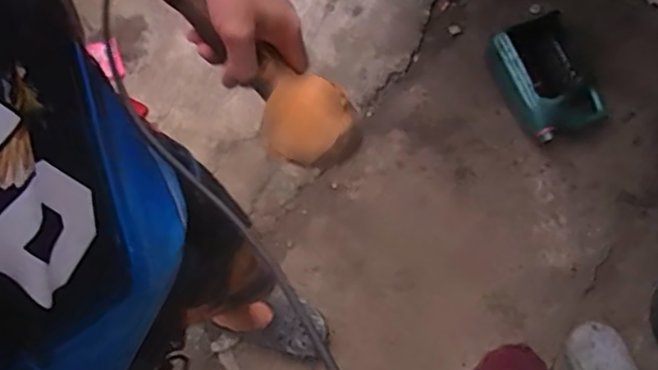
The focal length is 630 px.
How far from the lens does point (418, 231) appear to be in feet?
4.467

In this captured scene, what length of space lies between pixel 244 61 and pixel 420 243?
93.5cm

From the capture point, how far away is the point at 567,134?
146.5 centimetres

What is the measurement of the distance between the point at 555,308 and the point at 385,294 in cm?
36.7

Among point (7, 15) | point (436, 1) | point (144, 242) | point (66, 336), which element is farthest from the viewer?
point (436, 1)

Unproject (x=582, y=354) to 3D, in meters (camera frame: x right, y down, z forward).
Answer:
(0.485, 0.326, 1.210)

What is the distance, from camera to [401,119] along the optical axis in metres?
1.490

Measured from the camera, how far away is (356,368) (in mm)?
1285

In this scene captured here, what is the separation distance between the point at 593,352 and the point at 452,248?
0.340m

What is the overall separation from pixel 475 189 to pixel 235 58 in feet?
3.399

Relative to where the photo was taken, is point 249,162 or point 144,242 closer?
point 144,242

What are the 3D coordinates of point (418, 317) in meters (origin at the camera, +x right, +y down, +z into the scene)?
(0.186, 0.279, 1.313)

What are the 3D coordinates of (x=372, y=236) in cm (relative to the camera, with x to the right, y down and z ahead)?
(9.2, 11.2, 135.8)

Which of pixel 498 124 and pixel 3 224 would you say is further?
pixel 498 124

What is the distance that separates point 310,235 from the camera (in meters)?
1.380

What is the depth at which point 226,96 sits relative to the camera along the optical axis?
4.739ft

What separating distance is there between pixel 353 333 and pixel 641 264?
68.4 cm

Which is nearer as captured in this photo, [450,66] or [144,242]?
[144,242]

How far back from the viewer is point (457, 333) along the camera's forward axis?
1.322 metres

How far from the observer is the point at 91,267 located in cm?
33.6

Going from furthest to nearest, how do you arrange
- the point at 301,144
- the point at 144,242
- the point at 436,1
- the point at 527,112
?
1. the point at 436,1
2. the point at 527,112
3. the point at 301,144
4. the point at 144,242

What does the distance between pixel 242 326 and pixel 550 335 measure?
64.9 cm

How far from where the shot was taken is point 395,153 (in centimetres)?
145.7
